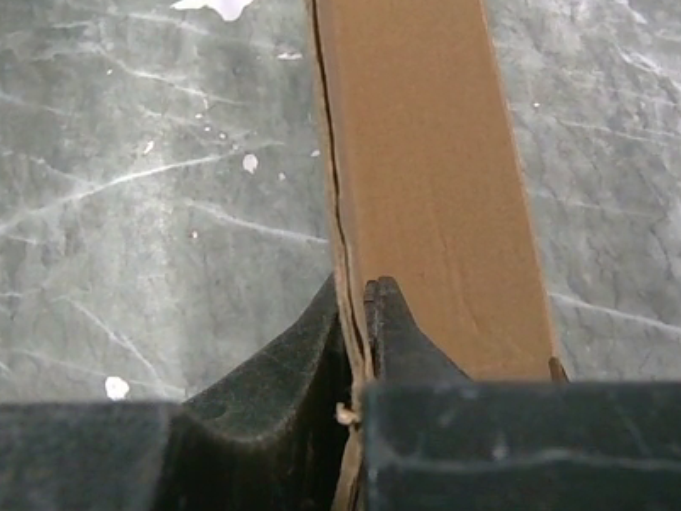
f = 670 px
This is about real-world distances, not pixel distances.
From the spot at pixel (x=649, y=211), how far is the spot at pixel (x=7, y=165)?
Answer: 28 centimeters.
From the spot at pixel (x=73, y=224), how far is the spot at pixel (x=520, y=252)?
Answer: 20 centimeters.
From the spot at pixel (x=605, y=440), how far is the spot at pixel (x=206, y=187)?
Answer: 27 centimeters.
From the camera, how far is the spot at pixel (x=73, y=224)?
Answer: 30 centimeters.
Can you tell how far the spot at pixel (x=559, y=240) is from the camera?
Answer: 26 centimeters.
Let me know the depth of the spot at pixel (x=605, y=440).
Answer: 3 centimeters.
